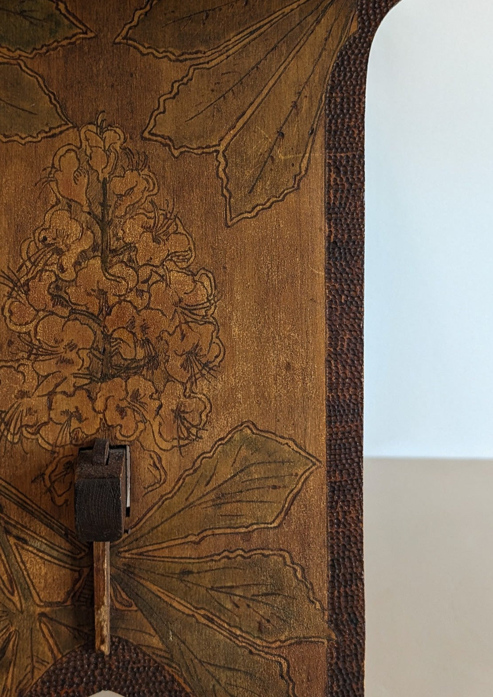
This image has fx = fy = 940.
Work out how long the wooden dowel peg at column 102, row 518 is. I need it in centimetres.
9.0 centimeters.

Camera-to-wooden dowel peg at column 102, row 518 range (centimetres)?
39.8 centimeters.

